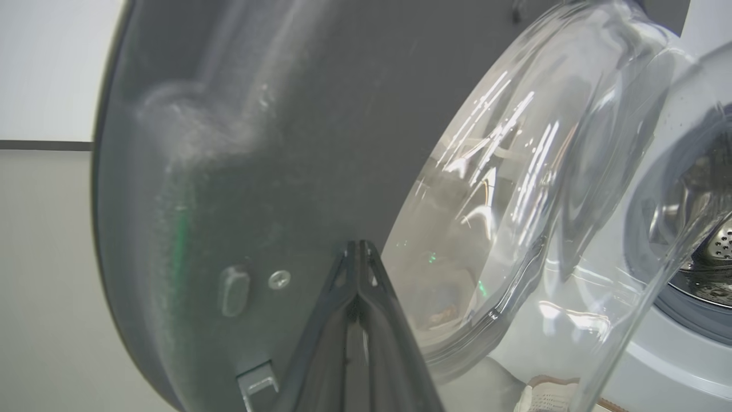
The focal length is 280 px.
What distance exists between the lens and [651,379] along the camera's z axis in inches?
14.16
